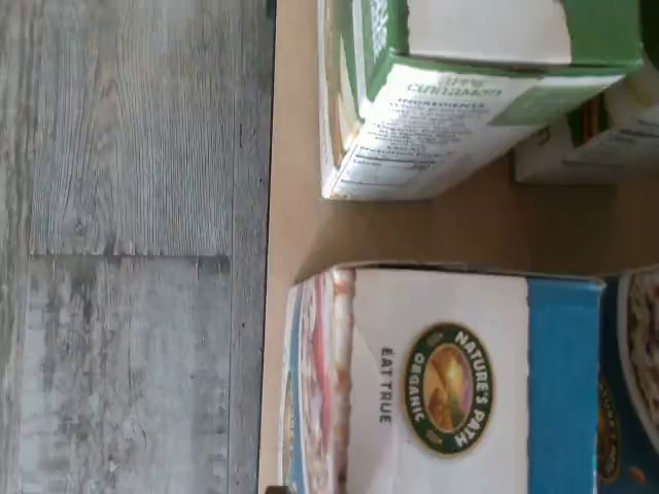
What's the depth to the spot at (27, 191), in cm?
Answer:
41.7
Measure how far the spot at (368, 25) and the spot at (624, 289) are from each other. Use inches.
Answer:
5.7
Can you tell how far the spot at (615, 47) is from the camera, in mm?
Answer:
156
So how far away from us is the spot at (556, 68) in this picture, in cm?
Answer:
15.6
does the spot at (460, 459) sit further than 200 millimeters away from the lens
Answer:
No
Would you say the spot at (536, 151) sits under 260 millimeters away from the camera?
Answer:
No
